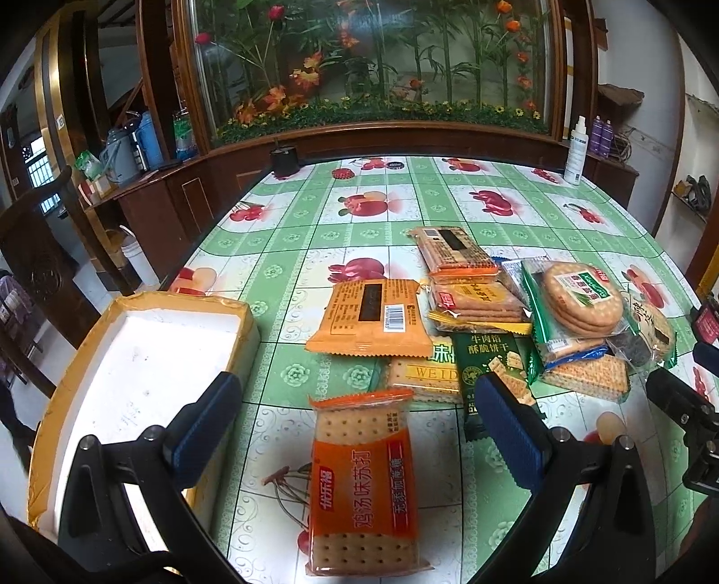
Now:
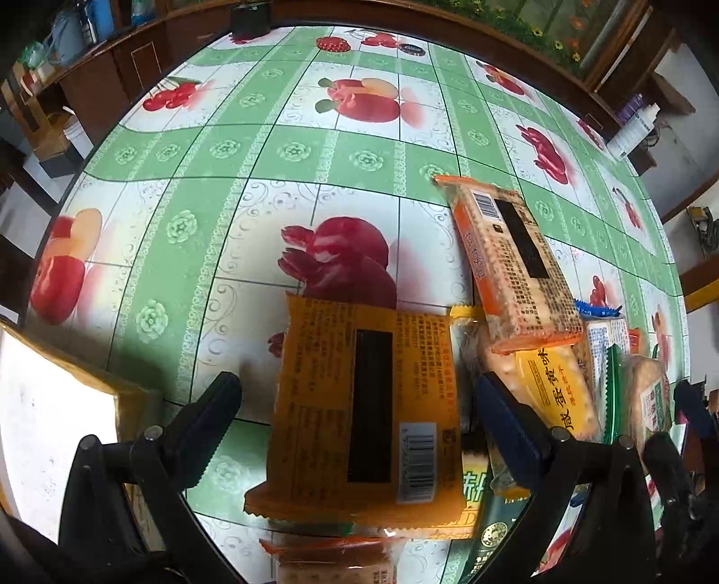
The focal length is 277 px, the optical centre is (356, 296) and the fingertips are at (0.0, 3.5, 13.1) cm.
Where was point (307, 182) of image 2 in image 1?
[339, 247]
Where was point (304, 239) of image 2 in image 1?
[340, 268]
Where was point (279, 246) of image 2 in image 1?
[328, 273]
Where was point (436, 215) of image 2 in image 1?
[410, 250]
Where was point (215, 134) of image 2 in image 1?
[283, 232]
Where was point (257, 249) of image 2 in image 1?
[316, 275]
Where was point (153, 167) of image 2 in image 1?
[247, 248]
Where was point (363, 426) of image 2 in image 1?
[367, 307]
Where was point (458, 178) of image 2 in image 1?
[418, 228]
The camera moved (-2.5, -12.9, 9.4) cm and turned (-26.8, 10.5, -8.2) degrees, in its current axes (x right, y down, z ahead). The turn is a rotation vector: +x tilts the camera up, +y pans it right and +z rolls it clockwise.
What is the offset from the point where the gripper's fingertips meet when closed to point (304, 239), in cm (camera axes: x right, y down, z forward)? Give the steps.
In image 1: (340, 268)
Lens distortion: small
Corrected for the turn = (340, 268) rotated by (26.8, -10.5, 8.2) degrees = (295, 109)
Parallax in y = 109 - 239 = -130 px
Pixels from centre = 109 - 296 = -187 px
Depth = (focal length * move down - pixels from centre * move ahead) / parallax = (277 * (-12.9) - (-187) * 9.4) / (-130) = (-3573.3 - (-1757.8)) / (-130) = -1815.5 / (-130) = 14.0 cm
Right of the camera: about -2.7 cm
Down from the camera: about -3.0 cm
From the fingertips = (right, down, depth) - fingertips = (-2.7, -3.0, 14.0) - (0.0, 3.5, 13.1) = (-2.7, -6.5, 0.9) cm
Between the fingers? no
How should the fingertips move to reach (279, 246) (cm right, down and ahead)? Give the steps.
In image 1: (328, 273)
Lens distortion: small
Corrected for the turn = (328, 273) rotated by (26.8, -10.5, 8.2) degrees = (280, 113)
Parallax in y = 113 - 246 = -133 px
Pixels from centre = 113 - 296 = -183 px
Depth = (focal length * move down - pixels from centre * move ahead) / parallax = (277 * (-12.9) - (-183) * 9.4) / (-133) = (-3573.3 - (-1720.2)) / (-133) = -1853.1 / (-133) = 13.9 cm
Right of the camera: about -4.0 cm
Down from the camera: about -2.6 cm
From the fingertips = (right, down, depth) - fingertips = (-4.0, -2.6, 13.9) - (0.0, 3.5, 13.1) = (-4.0, -6.1, 0.8) cm
Between the fingers? no
